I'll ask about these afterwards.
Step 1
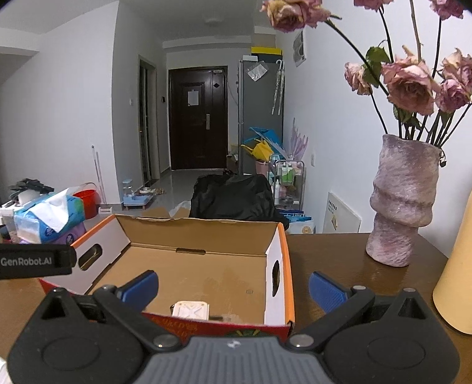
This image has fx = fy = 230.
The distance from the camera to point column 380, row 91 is 0.77 m.
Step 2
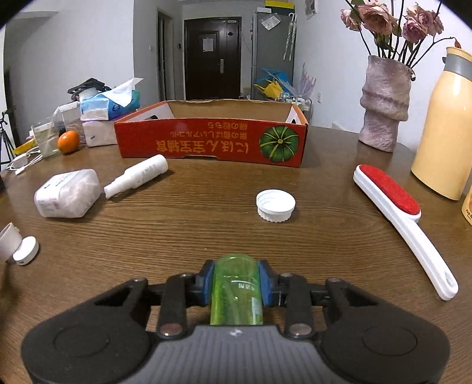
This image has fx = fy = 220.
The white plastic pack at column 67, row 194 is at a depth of 0.20 m.
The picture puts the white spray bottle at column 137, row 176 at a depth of 0.27 m.
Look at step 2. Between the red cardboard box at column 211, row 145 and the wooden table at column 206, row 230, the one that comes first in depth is the wooden table.
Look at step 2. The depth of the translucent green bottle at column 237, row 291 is 0.11 m.
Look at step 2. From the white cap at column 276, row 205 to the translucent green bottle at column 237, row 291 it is 0.13 m.
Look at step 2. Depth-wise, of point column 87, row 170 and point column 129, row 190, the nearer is point column 87, row 170.
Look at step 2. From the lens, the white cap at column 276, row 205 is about 0.22 m away.
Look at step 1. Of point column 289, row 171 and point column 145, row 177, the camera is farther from point column 145, row 177.
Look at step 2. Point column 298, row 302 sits 0.07 m from the camera.
